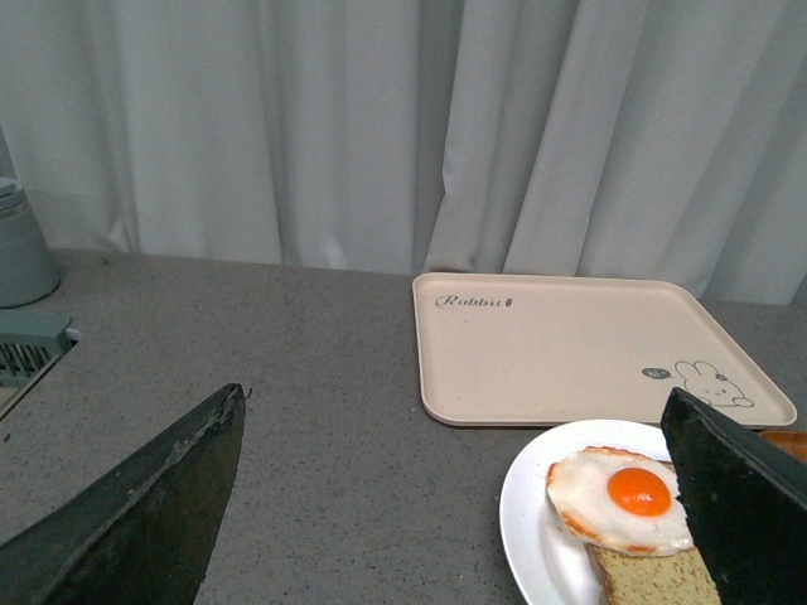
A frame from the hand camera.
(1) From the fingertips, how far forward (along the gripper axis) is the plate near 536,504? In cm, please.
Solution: 17.4
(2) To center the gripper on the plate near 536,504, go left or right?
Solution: right
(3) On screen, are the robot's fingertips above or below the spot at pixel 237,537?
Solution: above
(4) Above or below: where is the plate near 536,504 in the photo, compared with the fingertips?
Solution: below
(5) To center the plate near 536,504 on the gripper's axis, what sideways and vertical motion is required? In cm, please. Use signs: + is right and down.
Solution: 9.0, 24.8
